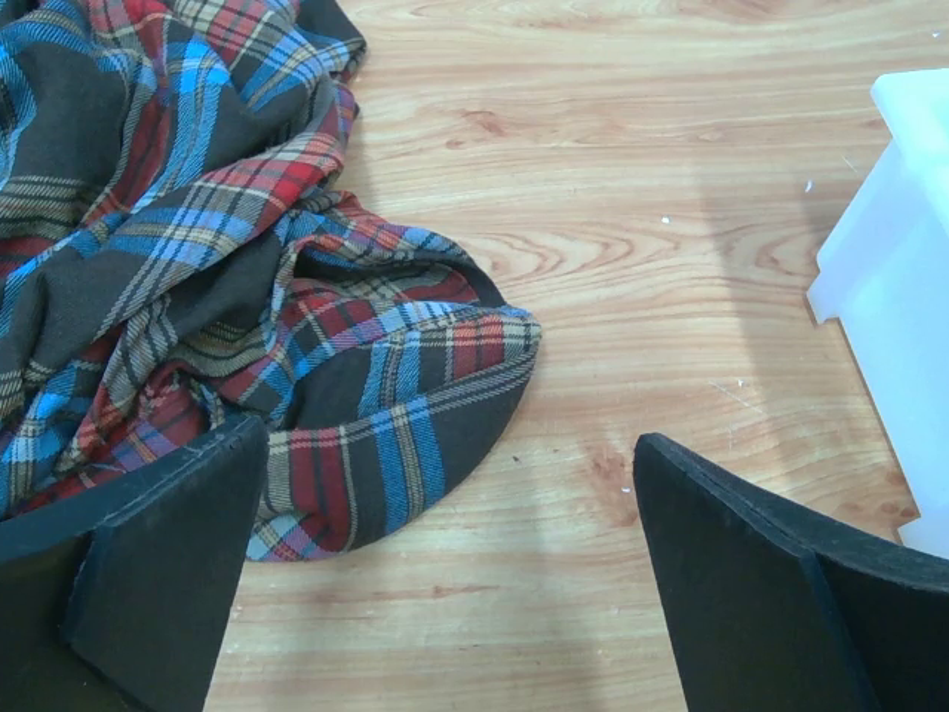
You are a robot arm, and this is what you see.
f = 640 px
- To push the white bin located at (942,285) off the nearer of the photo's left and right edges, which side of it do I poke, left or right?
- left
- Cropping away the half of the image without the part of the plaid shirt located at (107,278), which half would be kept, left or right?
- left
